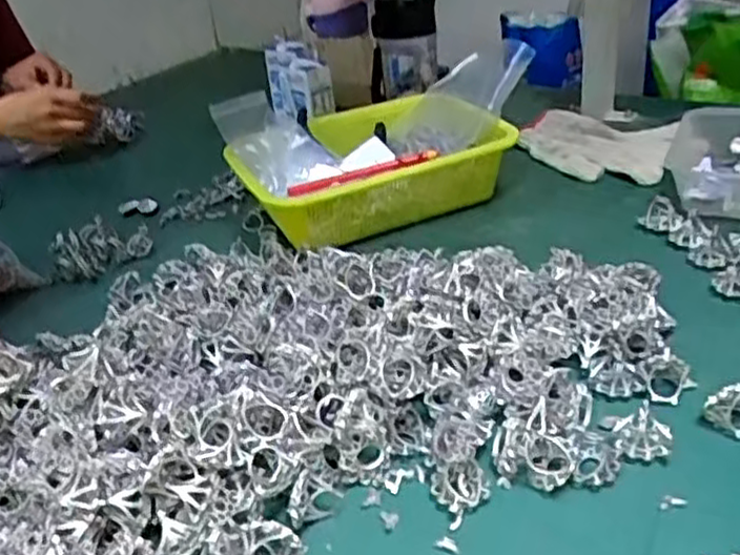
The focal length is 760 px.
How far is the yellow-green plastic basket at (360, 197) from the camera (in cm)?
83.3
